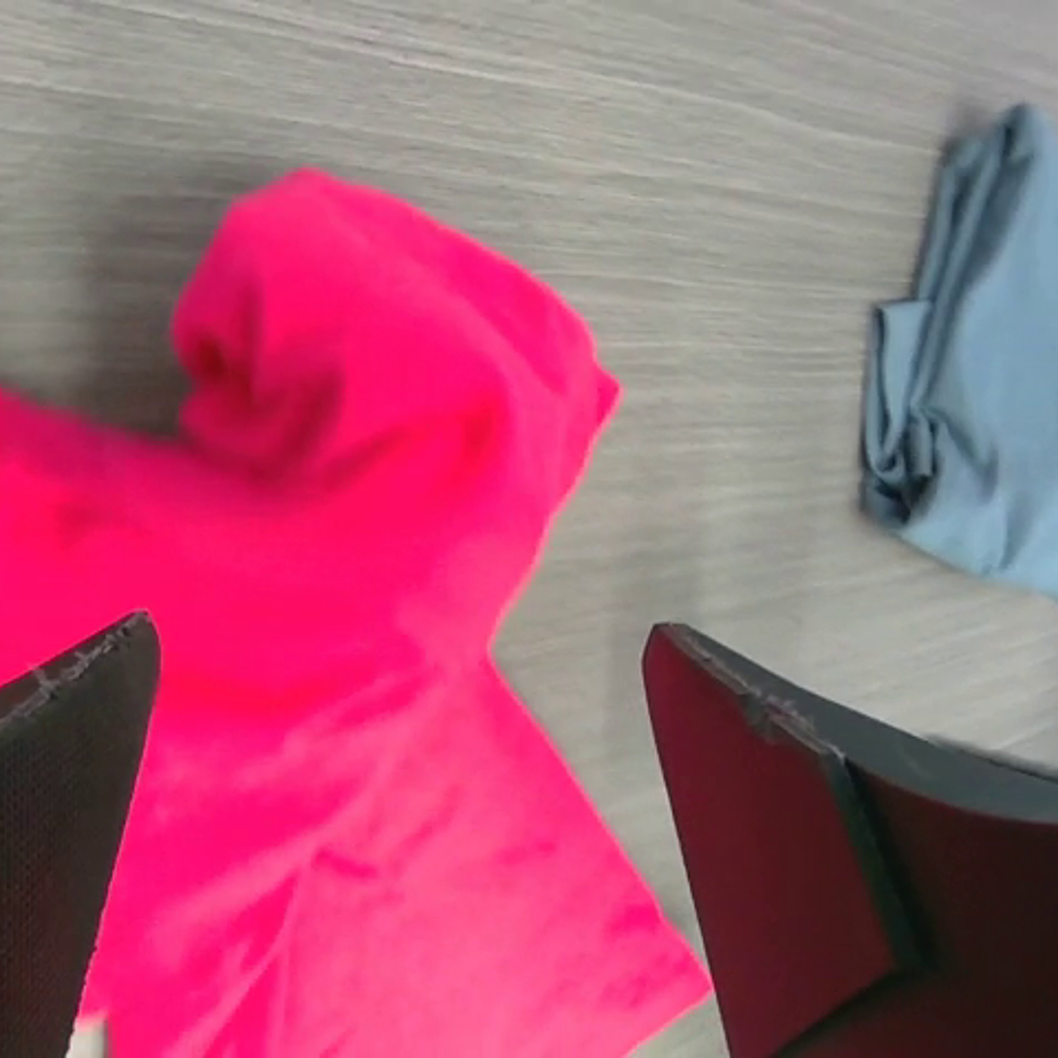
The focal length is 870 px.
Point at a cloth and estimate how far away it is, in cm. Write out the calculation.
Location: (1001, 369)
Opposite edges: (996, 124), (996, 578)
Apparent size = 578 - 124 = 454 px
Physical size ~ 23.6 cm
Depth = focal length * physical size / apparent size = 870 * 23.6 / 454 = 45.2 cm
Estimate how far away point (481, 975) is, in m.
0.359
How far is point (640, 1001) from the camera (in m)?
0.408
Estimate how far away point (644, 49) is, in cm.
32.8
